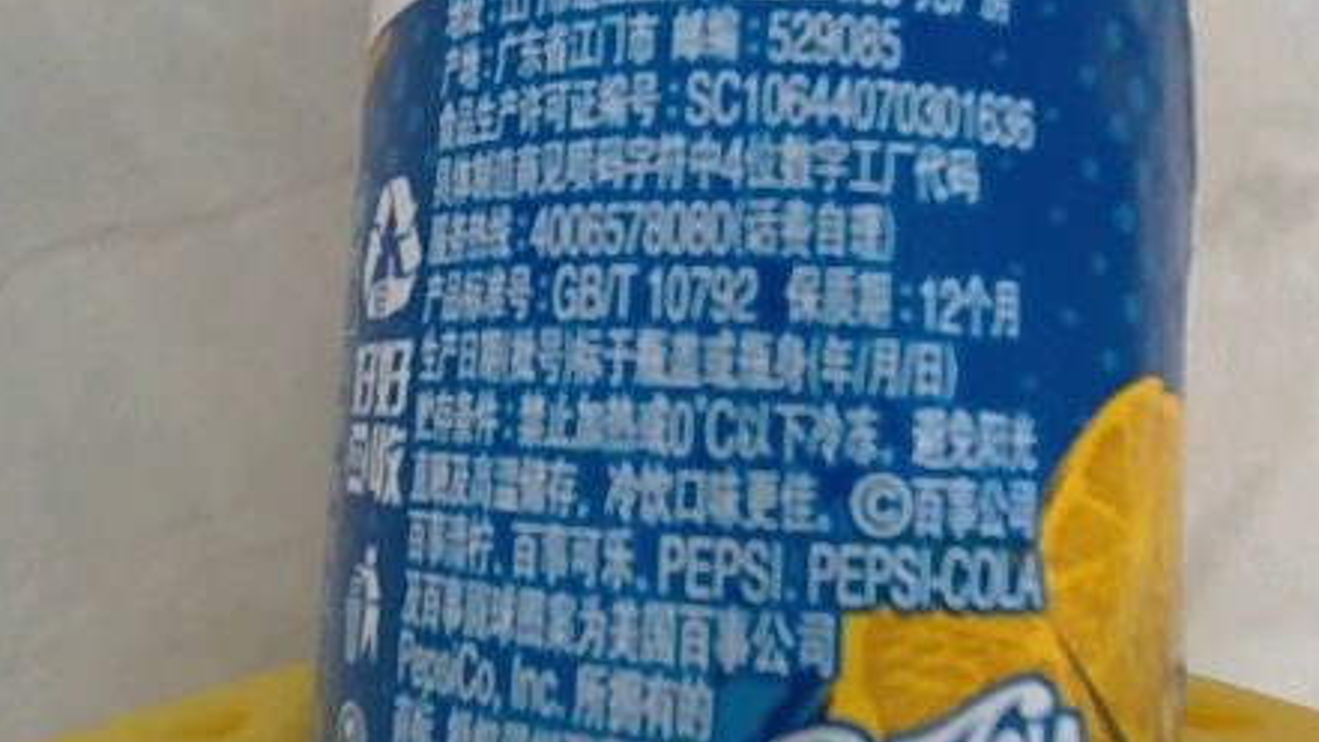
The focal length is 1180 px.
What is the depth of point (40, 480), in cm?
10.4
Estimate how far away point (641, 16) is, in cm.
6.1
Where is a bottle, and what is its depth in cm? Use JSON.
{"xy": [752, 665], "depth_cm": 5.7}
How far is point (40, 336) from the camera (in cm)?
10.5
